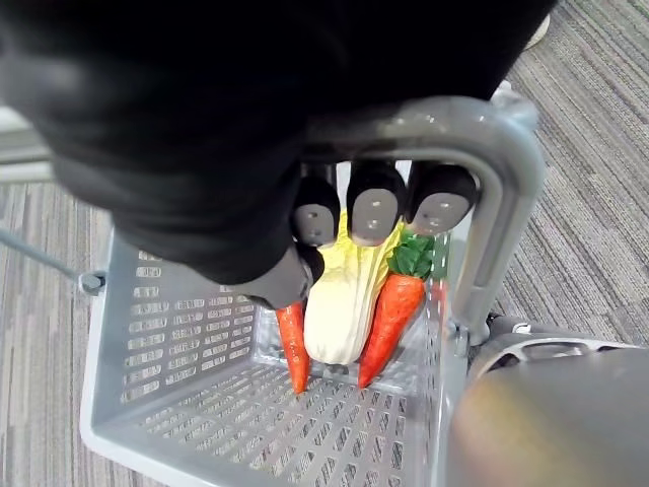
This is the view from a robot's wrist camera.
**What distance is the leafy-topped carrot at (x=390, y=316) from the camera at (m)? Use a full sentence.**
From the viewpoint of this photo, the leafy-topped carrot at (x=390, y=316) is 0.341 m away.

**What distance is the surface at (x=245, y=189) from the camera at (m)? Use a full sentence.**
From the viewpoint of this photo, the surface at (x=245, y=189) is 0.063 m away.

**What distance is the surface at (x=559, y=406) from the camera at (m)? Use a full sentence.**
From the viewpoint of this photo, the surface at (x=559, y=406) is 0.137 m away.

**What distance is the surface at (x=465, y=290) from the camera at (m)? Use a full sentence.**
From the viewpoint of this photo, the surface at (x=465, y=290) is 0.123 m away.

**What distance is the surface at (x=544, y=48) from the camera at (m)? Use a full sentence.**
From the viewpoint of this photo, the surface at (x=544, y=48) is 0.587 m away.

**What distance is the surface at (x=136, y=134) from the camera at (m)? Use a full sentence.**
From the viewpoint of this photo, the surface at (x=136, y=134) is 0.049 m away.

